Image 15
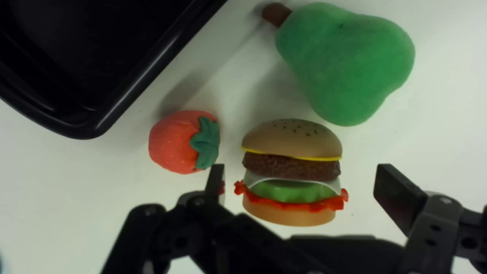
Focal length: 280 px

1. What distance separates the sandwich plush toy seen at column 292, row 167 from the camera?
It's 15.7 centimeters away.
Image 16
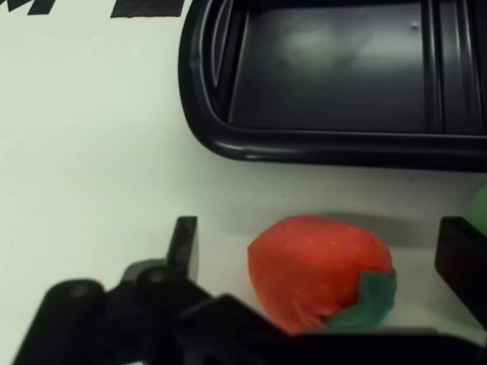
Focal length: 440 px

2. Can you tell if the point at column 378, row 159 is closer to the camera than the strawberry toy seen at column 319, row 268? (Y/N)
N
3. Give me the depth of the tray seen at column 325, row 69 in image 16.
23.9 centimeters from the camera.
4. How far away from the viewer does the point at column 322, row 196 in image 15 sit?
It's 15.9 centimeters away.
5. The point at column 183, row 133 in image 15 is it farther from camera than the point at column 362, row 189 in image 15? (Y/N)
N
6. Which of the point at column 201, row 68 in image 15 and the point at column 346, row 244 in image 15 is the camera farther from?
It would be the point at column 201, row 68 in image 15.
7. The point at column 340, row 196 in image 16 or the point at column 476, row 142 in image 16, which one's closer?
The point at column 476, row 142 in image 16 is the nearer one.
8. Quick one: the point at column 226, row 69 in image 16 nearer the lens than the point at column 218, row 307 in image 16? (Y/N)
N
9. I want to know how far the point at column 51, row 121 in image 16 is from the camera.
Looks like 25.8 centimeters.
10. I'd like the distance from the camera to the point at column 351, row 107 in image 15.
Around 14.9 centimeters.
